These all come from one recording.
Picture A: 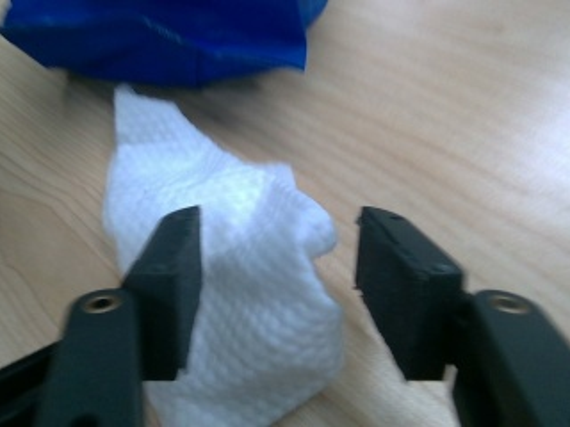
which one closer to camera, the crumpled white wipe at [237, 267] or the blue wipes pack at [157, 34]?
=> The crumpled white wipe.
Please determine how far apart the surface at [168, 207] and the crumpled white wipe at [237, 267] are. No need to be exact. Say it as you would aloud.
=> Twenty-nine millimetres.
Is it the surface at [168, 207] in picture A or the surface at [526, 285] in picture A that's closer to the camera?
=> The surface at [168, 207] in picture A.
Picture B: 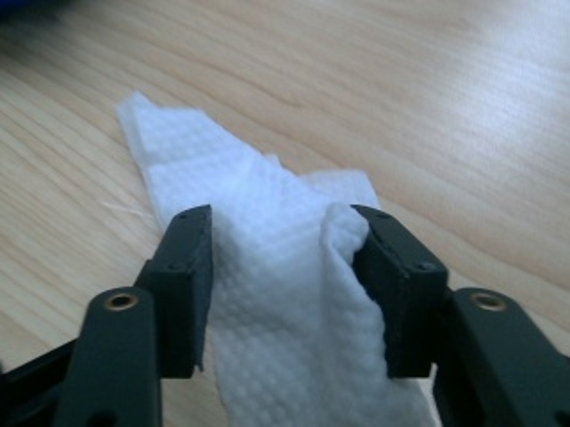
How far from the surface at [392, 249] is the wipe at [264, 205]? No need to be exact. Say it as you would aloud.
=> Thirty-seven millimetres.
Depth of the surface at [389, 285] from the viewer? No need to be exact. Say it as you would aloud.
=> Seventy-seven millimetres.
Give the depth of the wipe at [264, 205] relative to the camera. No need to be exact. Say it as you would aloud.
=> One hundred two millimetres.
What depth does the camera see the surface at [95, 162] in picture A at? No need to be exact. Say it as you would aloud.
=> One hundred forty-five millimetres.
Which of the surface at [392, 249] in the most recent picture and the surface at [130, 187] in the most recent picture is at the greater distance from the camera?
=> The surface at [130, 187] in the most recent picture.
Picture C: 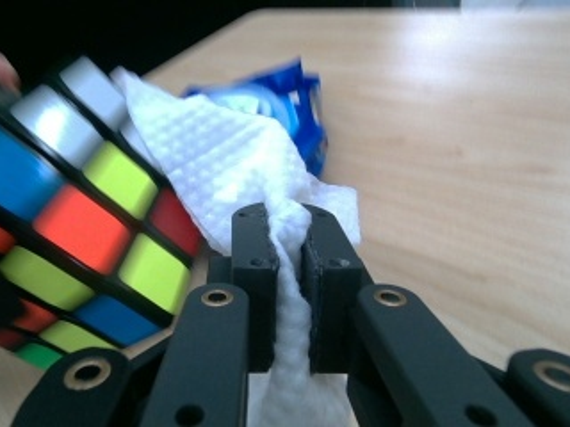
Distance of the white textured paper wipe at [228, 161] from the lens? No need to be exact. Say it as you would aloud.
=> One hundred thirty-eight millimetres.
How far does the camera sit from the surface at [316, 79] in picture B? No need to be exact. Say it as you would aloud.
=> One hundred sixty millimetres.
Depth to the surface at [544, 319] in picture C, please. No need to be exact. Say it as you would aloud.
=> One hundred eighty-one millimetres.
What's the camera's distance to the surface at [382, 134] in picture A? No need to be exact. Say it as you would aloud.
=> One hundred sixty millimetres.
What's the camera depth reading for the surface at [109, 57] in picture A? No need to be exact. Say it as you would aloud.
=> One hundred forty-four millimetres.
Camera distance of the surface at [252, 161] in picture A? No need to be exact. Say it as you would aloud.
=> One hundred forty-nine millimetres.
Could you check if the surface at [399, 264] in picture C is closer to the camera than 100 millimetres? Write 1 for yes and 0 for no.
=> 0
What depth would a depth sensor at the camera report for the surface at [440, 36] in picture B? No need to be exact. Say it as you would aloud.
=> One hundred eighty-four millimetres.
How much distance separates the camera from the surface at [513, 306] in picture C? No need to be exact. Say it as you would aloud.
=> One hundred eighty-eight millimetres.
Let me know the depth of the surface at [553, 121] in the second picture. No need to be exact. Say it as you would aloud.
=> One hundred sixty-four millimetres.
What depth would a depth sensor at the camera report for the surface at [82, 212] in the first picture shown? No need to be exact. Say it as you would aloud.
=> One hundred thirty-two millimetres.
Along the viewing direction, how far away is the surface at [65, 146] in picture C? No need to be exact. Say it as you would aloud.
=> One hundred thirty-five millimetres.
